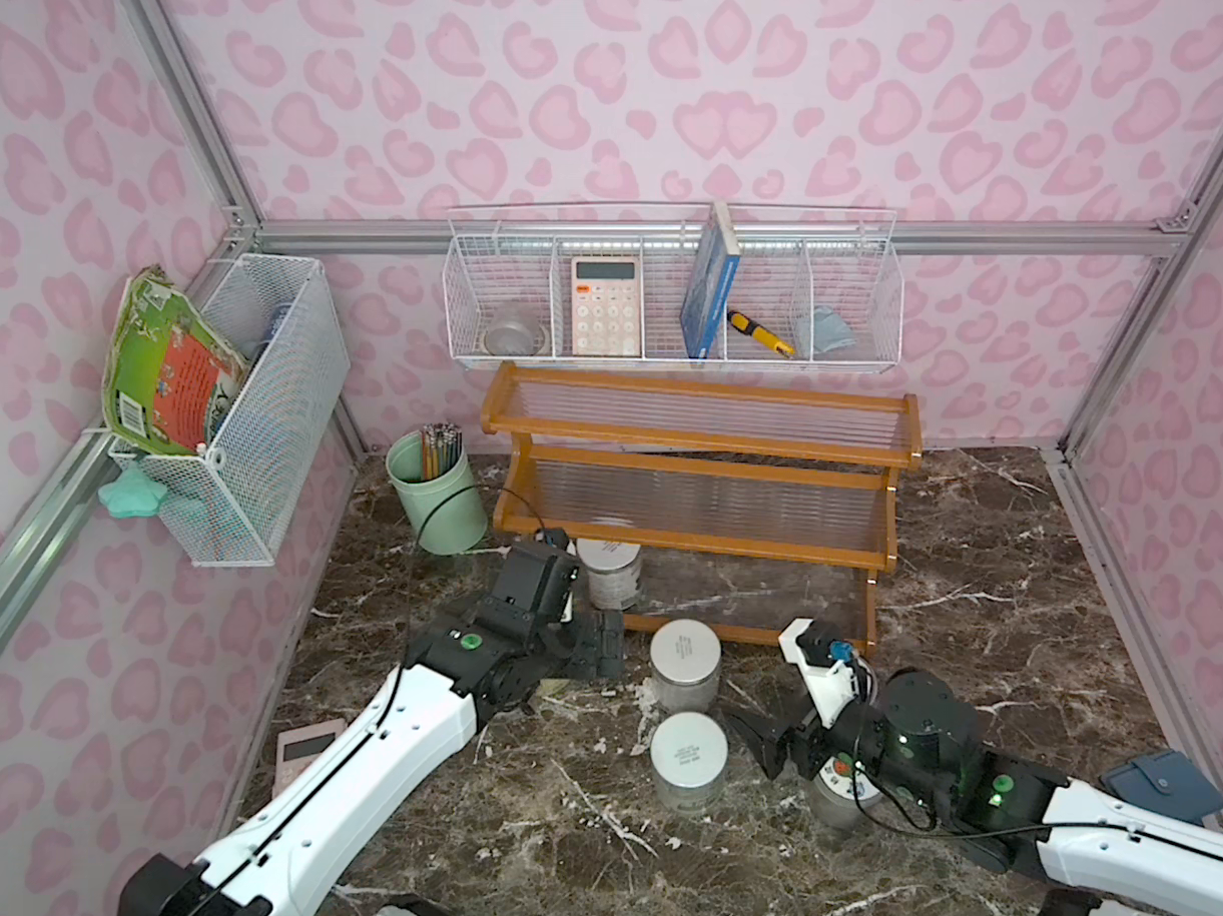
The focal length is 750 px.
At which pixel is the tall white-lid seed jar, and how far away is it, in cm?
(686, 653), 88.1 cm
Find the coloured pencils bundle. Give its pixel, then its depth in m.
(441, 442), 1.009 m
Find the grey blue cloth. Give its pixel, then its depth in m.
(830, 332), 1.025 m
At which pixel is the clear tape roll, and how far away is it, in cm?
(508, 337), 98.0 cm
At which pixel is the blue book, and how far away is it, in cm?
(712, 282), 88.7 cm
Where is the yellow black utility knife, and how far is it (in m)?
(738, 319), 1.000 m
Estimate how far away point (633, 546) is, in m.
0.959
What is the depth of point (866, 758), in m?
0.646
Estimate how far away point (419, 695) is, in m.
0.527
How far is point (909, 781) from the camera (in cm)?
62.2
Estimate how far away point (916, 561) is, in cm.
109.0
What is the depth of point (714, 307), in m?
0.899
